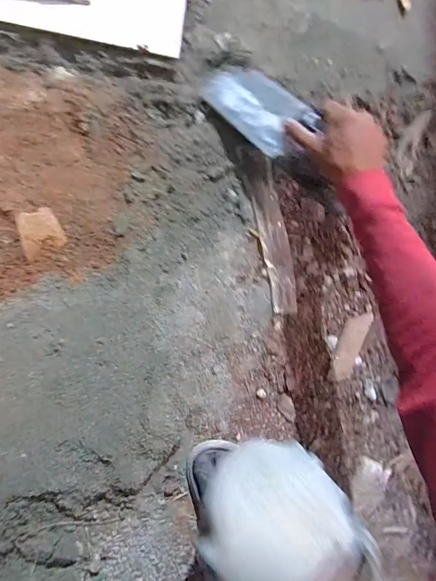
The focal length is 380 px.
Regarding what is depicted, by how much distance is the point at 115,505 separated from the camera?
23.81 inches

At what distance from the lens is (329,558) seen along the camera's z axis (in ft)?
0.817

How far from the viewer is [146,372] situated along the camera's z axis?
57.7 centimetres

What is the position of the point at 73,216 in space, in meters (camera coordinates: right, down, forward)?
(-0.222, -0.114, 0.576)

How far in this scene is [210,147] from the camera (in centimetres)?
59.3

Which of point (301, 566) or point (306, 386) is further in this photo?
point (306, 386)

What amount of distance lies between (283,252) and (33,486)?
53.1cm

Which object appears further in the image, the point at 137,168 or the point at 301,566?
the point at 137,168

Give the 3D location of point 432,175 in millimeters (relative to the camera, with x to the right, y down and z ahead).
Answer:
(380, -203, 665)

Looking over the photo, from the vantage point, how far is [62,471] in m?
0.566

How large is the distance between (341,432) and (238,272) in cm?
33.9

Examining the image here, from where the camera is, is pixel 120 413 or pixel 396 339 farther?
pixel 120 413

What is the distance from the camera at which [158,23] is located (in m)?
0.554

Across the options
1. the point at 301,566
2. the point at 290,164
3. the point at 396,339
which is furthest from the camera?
the point at 290,164

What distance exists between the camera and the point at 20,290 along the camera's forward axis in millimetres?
560

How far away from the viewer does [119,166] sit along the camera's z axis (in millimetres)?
587

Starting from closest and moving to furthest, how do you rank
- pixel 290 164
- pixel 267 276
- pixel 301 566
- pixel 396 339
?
pixel 301 566 → pixel 396 339 → pixel 290 164 → pixel 267 276

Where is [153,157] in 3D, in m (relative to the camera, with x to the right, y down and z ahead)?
(-0.101, -0.209, 0.589)

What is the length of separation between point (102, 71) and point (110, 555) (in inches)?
30.12

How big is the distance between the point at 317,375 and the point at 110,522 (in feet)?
1.369

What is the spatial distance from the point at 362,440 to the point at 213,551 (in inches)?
19.01

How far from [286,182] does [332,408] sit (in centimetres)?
39.7

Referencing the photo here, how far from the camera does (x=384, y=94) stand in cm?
64.3
